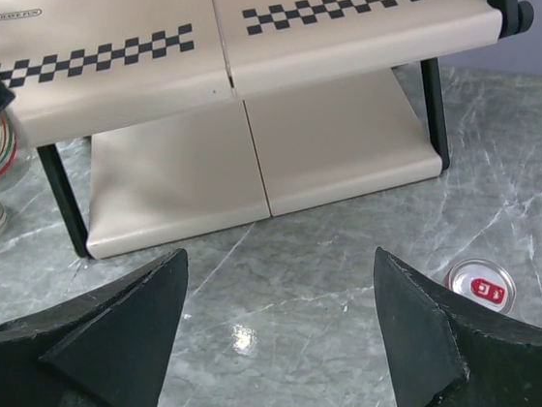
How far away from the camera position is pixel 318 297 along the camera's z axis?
43.6cm

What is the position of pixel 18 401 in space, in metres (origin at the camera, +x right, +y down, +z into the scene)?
(-0.041, 0.032, 0.063)

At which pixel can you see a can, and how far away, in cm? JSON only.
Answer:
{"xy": [479, 286], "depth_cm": 41.5}

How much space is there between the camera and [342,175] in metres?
0.485

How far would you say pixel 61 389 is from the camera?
7.2 cm

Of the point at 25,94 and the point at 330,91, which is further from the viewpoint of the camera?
the point at 330,91

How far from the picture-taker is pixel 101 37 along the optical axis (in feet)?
1.163

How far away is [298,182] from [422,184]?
0.541 ft

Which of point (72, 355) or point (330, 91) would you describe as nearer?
point (72, 355)

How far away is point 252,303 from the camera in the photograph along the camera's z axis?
0.442m

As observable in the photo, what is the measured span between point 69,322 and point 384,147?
47.2 centimetres

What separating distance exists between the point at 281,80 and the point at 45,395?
11.02 inches

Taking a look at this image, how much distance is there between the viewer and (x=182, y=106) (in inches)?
12.17

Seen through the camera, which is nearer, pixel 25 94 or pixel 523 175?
pixel 25 94

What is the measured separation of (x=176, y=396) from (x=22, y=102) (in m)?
0.315

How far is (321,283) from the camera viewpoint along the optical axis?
0.444m

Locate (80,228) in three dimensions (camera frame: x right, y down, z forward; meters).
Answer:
(-0.236, 0.031, 0.484)

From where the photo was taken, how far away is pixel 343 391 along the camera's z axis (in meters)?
0.383
